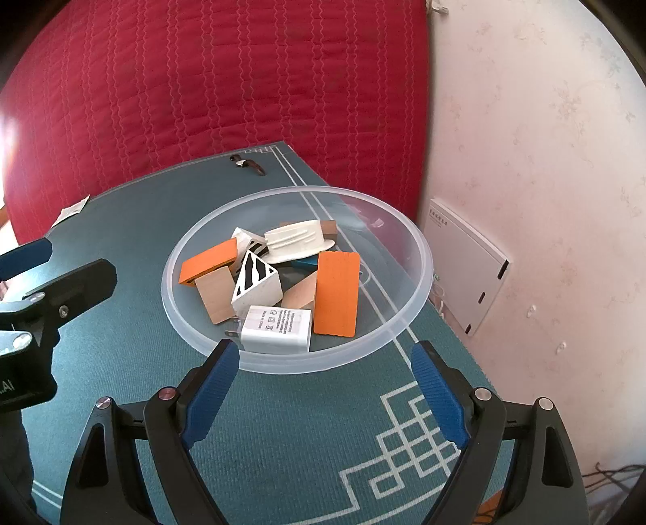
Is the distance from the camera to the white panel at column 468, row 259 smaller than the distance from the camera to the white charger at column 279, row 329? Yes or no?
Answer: no
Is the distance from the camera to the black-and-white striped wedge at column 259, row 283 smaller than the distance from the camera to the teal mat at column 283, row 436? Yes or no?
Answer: no
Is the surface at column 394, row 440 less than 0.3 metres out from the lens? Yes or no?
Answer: yes
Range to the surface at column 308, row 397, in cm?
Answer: 14.3 centimetres
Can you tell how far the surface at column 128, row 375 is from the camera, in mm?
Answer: 142 millimetres
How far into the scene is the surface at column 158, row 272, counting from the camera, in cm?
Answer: 23.3 centimetres
